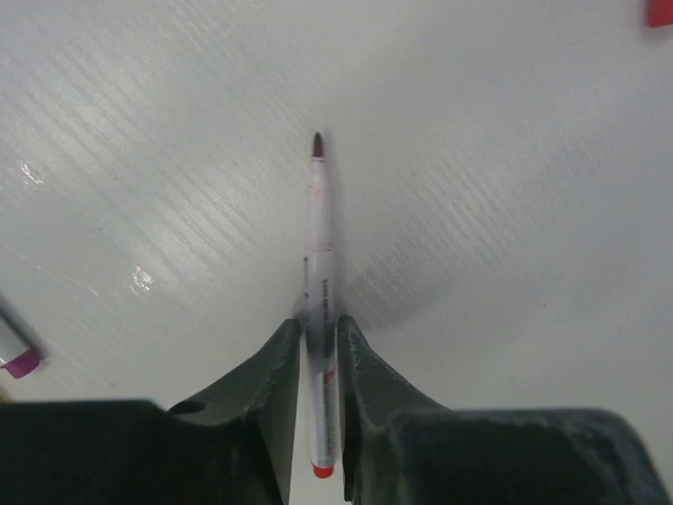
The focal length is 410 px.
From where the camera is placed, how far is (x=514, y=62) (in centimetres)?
11.6

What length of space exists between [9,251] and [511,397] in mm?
190

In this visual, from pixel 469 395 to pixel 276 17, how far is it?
0.147 meters

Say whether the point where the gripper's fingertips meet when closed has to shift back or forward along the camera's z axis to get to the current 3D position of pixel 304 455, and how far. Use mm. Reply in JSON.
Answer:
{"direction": "forward", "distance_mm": 23}

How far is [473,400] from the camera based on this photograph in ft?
0.531

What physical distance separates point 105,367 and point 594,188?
0.184 m

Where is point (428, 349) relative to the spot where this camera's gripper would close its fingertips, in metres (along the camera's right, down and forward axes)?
(0.040, 0.010, 0.004)

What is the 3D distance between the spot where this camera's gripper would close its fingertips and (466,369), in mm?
59

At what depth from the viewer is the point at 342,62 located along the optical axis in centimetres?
11.5

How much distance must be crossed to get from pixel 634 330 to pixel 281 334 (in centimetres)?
13.0

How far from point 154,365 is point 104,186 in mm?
69

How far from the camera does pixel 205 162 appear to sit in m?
0.126

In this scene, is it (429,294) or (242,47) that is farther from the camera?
(429,294)

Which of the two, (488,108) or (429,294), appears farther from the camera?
(429,294)

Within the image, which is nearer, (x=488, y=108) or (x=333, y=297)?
(x=488, y=108)

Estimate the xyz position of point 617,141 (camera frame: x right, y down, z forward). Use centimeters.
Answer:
(8.5, -3.5, 12.4)

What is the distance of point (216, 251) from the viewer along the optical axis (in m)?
0.137

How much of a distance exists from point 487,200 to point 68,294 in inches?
5.77

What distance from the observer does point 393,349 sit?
152 millimetres

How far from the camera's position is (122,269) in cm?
13.9

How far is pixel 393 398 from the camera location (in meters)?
0.078

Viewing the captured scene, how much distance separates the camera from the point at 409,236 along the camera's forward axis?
0.135 metres

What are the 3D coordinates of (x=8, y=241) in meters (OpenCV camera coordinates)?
(-0.111, -0.005, 0.135)

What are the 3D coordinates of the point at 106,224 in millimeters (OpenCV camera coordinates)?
(-77, -10, 133)

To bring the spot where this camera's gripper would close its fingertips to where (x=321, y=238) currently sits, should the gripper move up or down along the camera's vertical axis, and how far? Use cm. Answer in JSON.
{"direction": "up", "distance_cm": 3.1}
